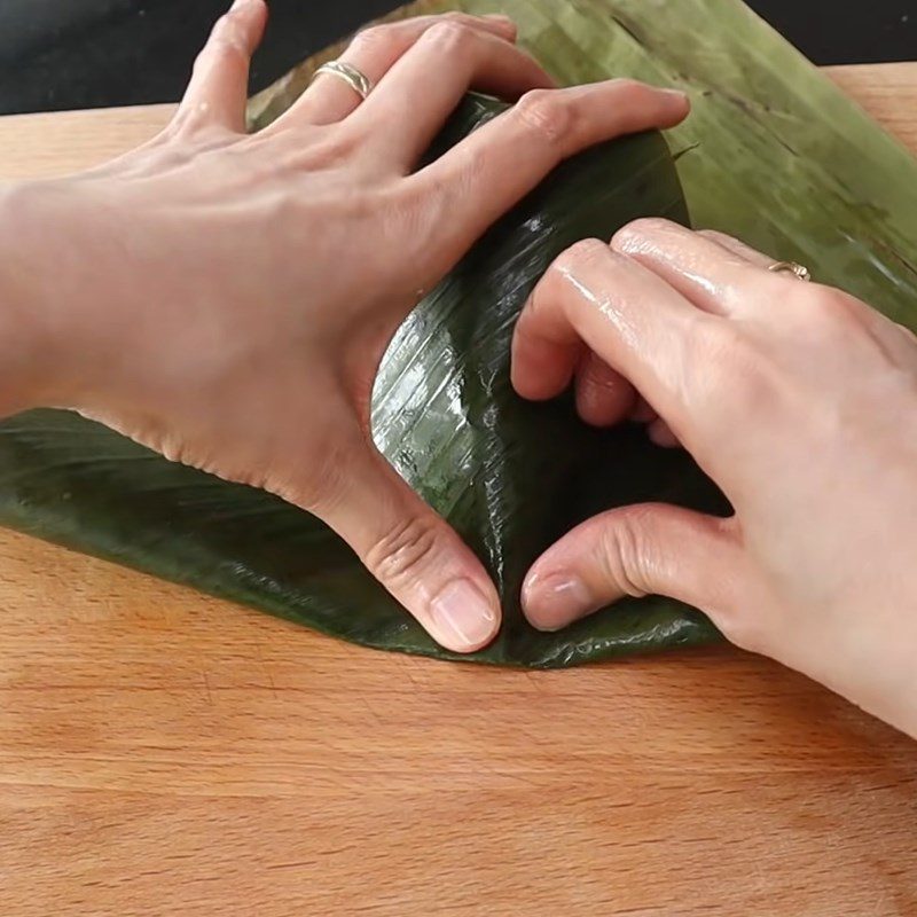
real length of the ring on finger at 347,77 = 0.02 m
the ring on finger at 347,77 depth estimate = 0.62 m
